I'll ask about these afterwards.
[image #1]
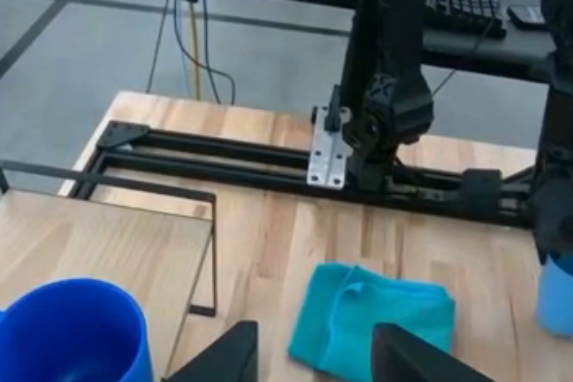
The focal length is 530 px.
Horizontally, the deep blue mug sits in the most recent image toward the left.
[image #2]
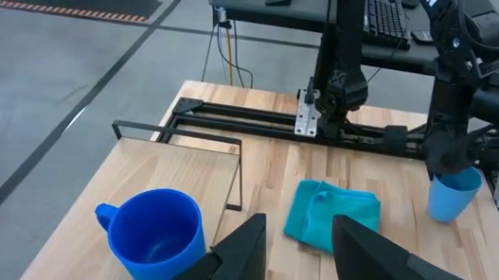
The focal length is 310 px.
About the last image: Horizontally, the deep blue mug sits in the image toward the left.
